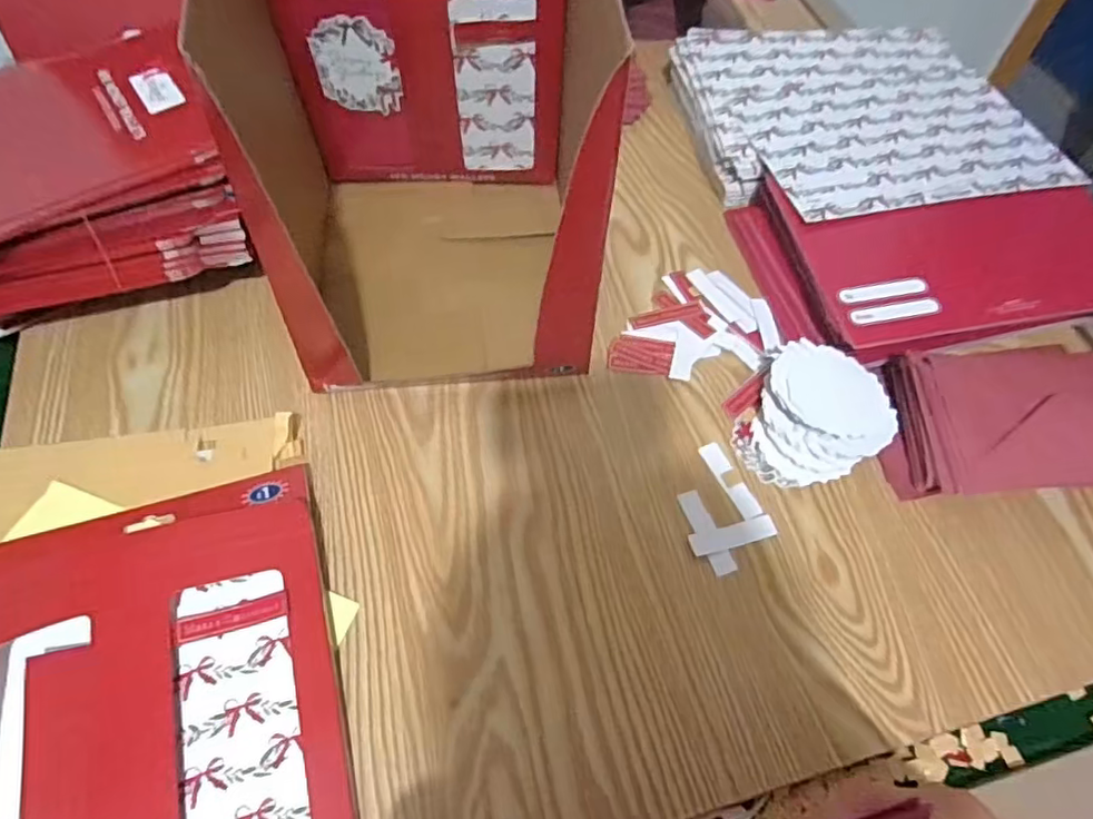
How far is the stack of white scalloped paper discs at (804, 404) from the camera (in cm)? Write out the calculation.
Endpoints: (733, 422), (898, 421)
Actual size: about 11.3 cm
Size in the image = sqrt((898 - 733)^2 + (422 - 421)^2) = 165 px
Focal length: about 640 px
Distance from the camera = focal length * actual size / size in the image = 640 * 11.3 / 165 = 43.8 cm
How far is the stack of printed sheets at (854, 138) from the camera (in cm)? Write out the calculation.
Endpoints: (700, 151), (1063, 154)
Actual size: about 32.1 cm
Size in the image = sqrt((1063 - 700)^2 + (154 - 151)^2) = 363 px
Distance from the camera = focal length * actual size / size in the image = 640 * 32.1 / 363 = 56.6 cm
